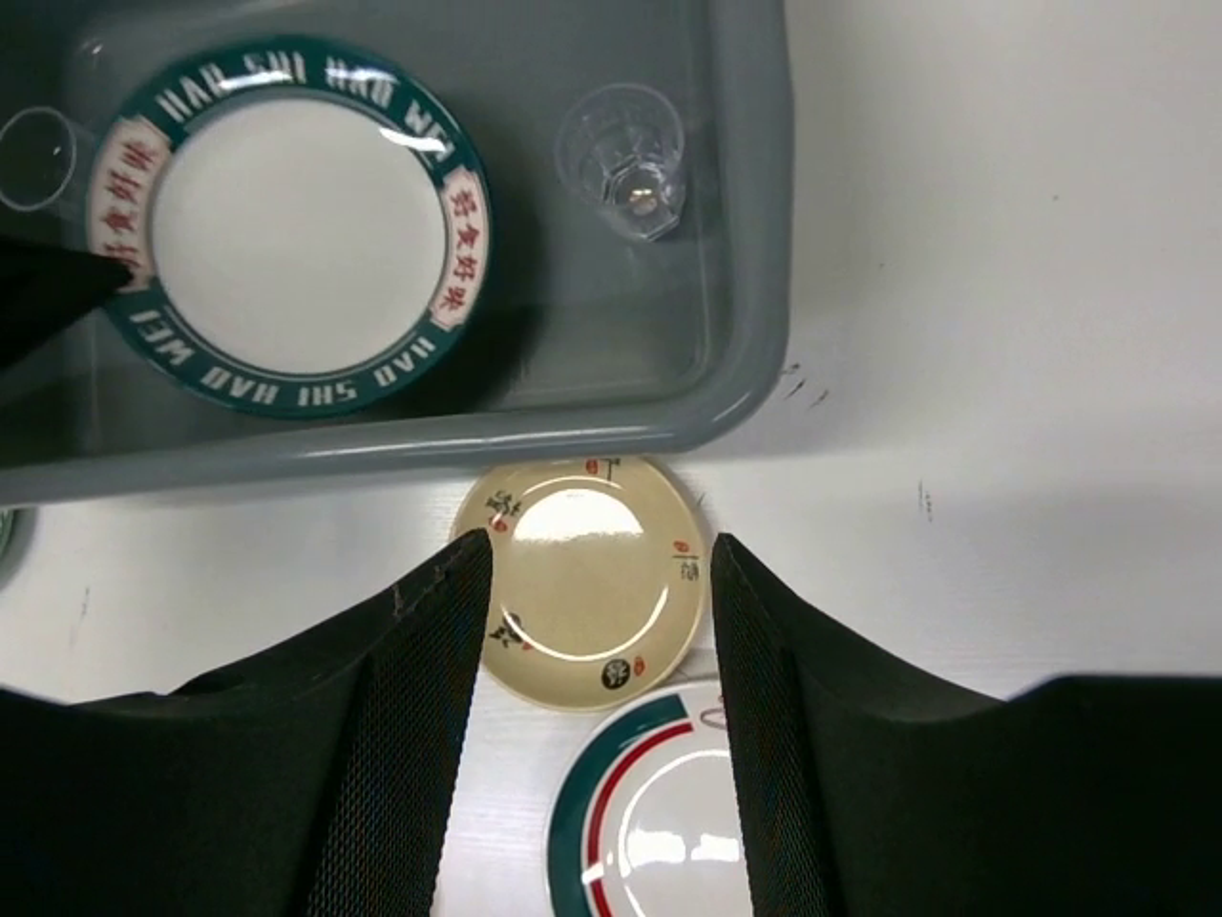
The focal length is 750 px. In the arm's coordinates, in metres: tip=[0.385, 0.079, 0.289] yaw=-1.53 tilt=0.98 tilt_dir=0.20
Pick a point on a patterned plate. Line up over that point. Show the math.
Patterned plate: pixel (291, 195)
Where the gripper would land: (739, 531)
Gap right in the image ≈ -0.235 m
Gap up in the image ≈ 0.184 m
Image right, in the arm's axes = (cos(yaw), sin(yaw)) = (cos(-1.53), sin(-1.53)) = (0.041, -0.999)
Image up, in the arm's axes = (-sin(yaw), cos(yaw)) = (0.999, 0.041)
Move = gap right · image right + gap up · image up = -0.235 · (0.041, -0.999) + 0.184 · (0.999, 0.041) = (0.174, 0.242) m
Target = tip + move = (0.385, 0.079) + (0.174, 0.242) = (0.559, 0.321) m
Length of the move = √(0.174² + 0.242²) = 0.298 m
Lined up before the move (within 0.02 m)? 0.298 ≥ 0.02, so no
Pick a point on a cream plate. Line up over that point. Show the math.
Cream plate: pixel (600, 593)
Where the gripper would land: (739, 531)
Gap right in the image ≈ -0.078 m
Gap up in the image ≈ -0.035 m
Image right, in the arm's axes = (cos(yaw), sin(yaw)) = (cos(-1.53), sin(-1.53)) = (0.041, -0.999)
Image up, in the arm's axes = (-sin(yaw), cos(yaw)) = (0.999, 0.041)
Move = gap right · image right + gap up · image up = -0.078 · (0.041, -0.999) + (-0.035) · (0.999, 0.041) = (-0.038, 0.076) m
Target = tip + move = (0.385, 0.079) + (-0.038, 0.076) = (0.347, 0.155) m
Length of the move = √((-0.038)² + 0.076²) = 0.085 m
Lined up before the move (within 0.02 m)? 0.085 ≥ 0.02, so no
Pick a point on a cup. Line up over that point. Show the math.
Cup: pixel (621, 134)
Where the gripper would land: (739, 531)
Gap right in the image ≈ -0.058 m
Gap up in the image ≈ 0.218 m
Image right, in the arm's axes = (cos(yaw), sin(yaw)) = (cos(-1.53), sin(-1.53)) = (0.041, -0.999)
Image up, in the arm's axes = (-sin(yaw), cos(yaw)) = (0.999, 0.041)
Move = gap right · image right + gap up · image up = -0.058 · (0.041, -0.999) + 0.218 · (0.999, 0.041) = (0.215, 0.067) m
Target = tip + move = (0.385, 0.079) + (0.215, 0.067) = (0.600, 0.146) m
Length of the move = √(0.215² + 0.067²) = 0.225 m
Lined up before the move (within 0.02 m)? 0.225 ≥ 0.02, so no
